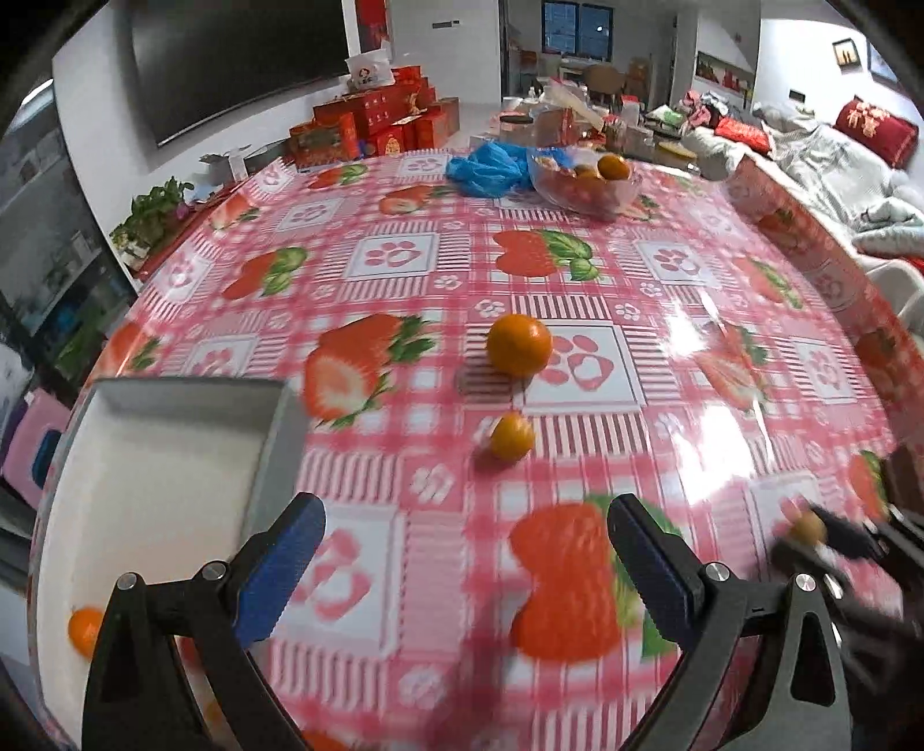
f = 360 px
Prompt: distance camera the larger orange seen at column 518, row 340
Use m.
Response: Depth: 0.178 metres.

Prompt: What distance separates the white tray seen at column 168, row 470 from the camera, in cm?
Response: Roughly 16.3 centimetres.

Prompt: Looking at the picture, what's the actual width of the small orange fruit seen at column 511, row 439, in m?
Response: Just about 0.020 metres.

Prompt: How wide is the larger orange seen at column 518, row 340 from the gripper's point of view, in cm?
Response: 3.4 centimetres wide.

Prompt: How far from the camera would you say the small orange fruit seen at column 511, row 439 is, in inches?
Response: Looks like 6.3 inches.

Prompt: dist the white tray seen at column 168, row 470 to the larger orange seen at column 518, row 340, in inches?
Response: Somewhere around 9.0 inches.

